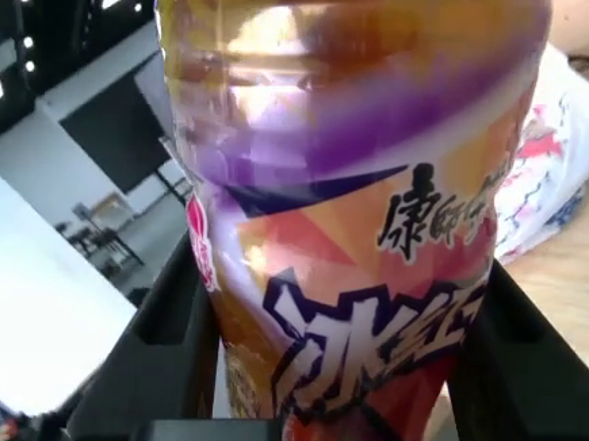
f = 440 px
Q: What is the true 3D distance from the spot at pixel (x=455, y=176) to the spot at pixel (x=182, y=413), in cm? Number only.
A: 5
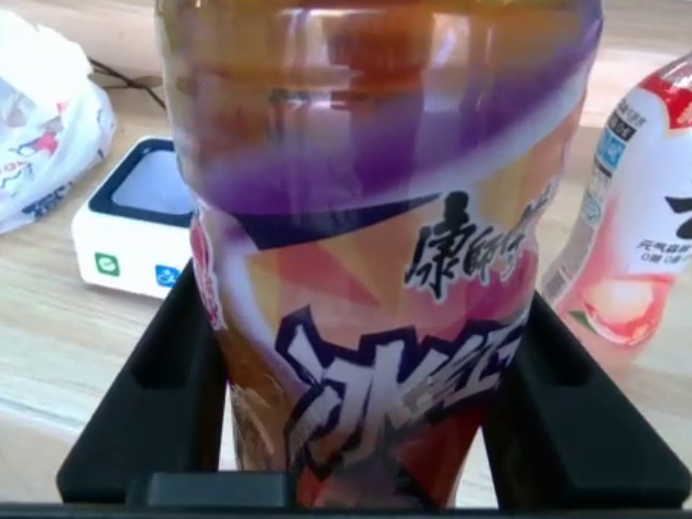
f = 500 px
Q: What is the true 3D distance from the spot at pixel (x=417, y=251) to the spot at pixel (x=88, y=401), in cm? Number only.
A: 30
